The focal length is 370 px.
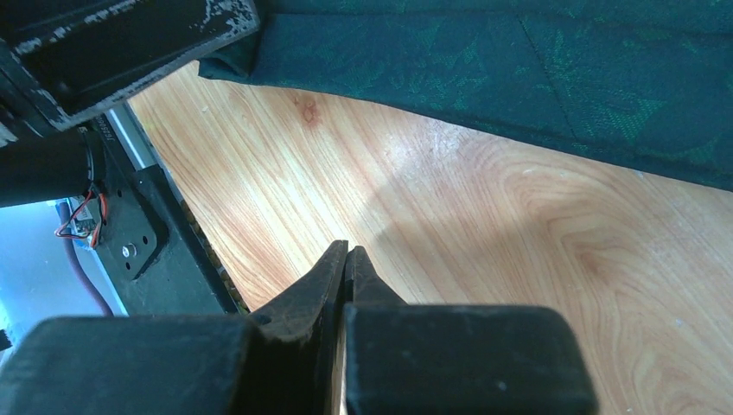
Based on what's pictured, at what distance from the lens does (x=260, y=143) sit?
0.626ft

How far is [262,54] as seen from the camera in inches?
6.35

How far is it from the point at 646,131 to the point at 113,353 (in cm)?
12.2

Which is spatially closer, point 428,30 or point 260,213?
point 428,30

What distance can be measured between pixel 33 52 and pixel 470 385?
0.14 meters

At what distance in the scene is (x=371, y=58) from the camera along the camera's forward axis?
0.13 metres

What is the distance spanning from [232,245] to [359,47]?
0.14 m

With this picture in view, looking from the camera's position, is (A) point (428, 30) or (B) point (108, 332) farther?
(A) point (428, 30)

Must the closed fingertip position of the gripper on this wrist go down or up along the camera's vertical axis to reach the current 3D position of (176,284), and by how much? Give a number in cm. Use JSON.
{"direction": "down", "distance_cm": 3.7}

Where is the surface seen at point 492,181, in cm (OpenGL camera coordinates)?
(4.6, 0.8, -13.3)

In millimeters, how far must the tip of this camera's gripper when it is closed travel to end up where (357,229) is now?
21

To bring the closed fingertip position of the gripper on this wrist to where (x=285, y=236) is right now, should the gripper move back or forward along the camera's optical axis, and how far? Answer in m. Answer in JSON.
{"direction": "forward", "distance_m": 0.045}

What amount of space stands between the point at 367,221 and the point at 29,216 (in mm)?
414

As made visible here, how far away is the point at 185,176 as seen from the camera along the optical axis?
0.23 meters

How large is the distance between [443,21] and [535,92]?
0.125 ft

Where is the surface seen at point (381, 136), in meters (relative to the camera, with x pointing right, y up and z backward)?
(0.008, 0.028, -0.153)

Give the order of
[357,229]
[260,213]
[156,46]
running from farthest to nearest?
[260,213] > [357,229] > [156,46]

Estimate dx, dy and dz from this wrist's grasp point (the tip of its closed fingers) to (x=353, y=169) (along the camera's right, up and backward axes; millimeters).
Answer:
(2, 34, -14)

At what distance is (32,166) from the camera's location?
233mm

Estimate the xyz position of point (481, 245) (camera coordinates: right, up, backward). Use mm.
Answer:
(45, -15, -140)

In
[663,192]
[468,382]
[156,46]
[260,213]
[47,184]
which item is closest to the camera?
[468,382]

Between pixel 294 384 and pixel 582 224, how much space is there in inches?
4.25

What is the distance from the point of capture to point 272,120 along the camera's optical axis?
0.18 metres

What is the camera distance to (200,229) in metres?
0.24

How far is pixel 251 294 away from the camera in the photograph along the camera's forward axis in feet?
0.72

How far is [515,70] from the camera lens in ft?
0.36

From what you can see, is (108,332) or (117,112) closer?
(108,332)
